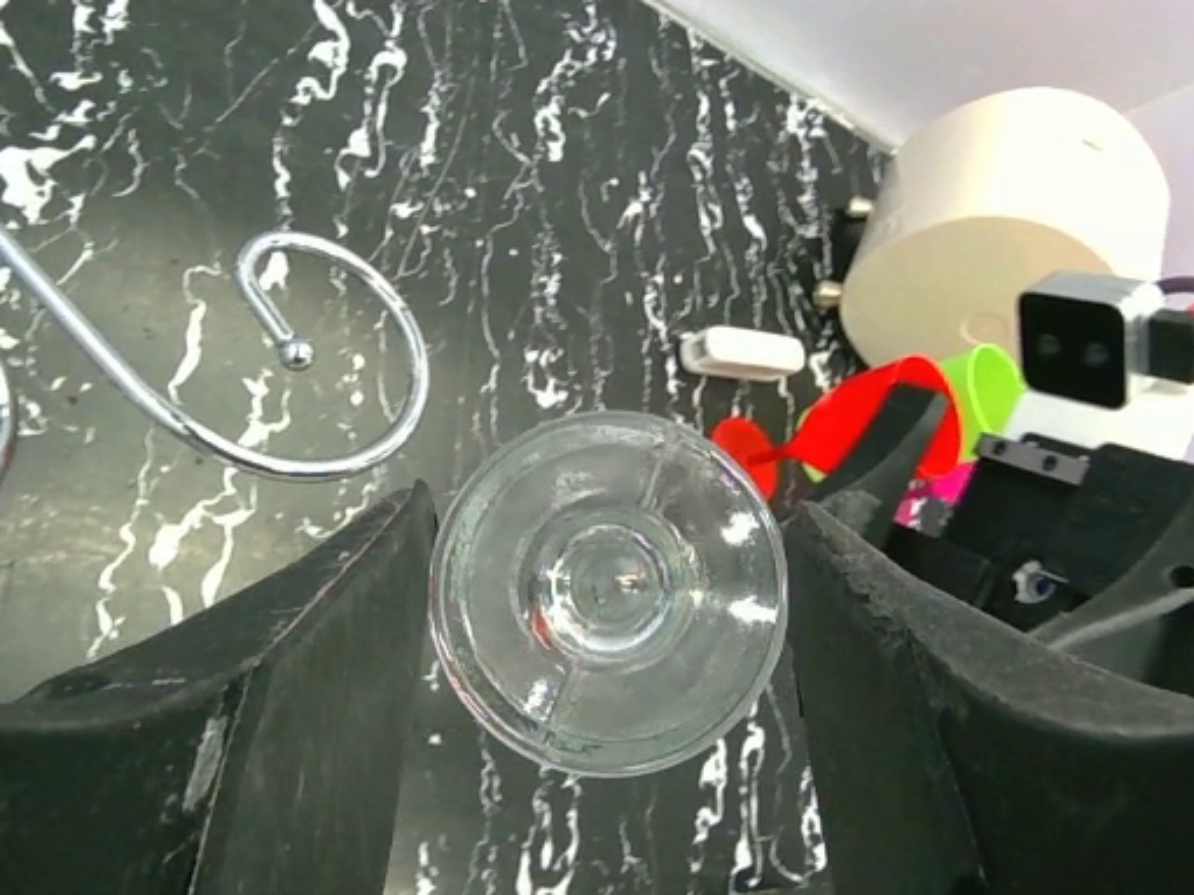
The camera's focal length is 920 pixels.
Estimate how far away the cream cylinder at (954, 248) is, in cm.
73.0
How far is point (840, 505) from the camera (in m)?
0.31
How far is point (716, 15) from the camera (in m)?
0.83
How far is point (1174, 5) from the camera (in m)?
0.83
